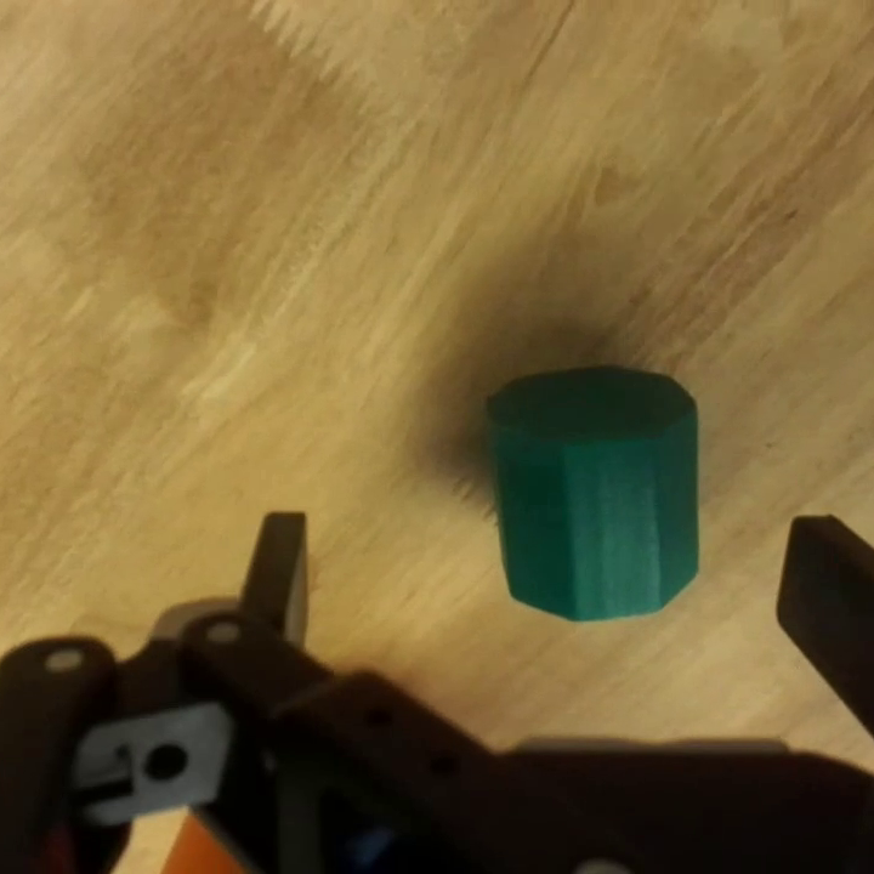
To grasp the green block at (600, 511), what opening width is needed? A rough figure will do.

4 cm

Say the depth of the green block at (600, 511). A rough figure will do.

16 cm

